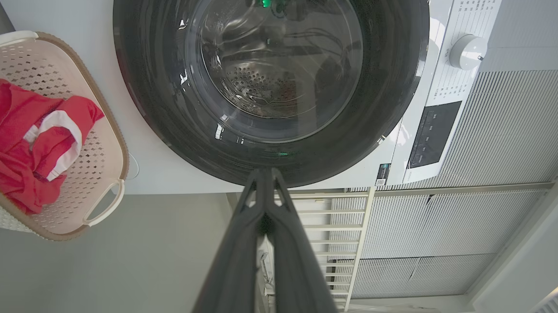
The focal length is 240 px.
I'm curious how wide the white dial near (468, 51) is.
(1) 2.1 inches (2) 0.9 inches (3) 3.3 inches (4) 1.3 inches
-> (1) 2.1 inches
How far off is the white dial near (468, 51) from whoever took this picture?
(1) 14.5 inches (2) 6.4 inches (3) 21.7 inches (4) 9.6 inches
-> (1) 14.5 inches
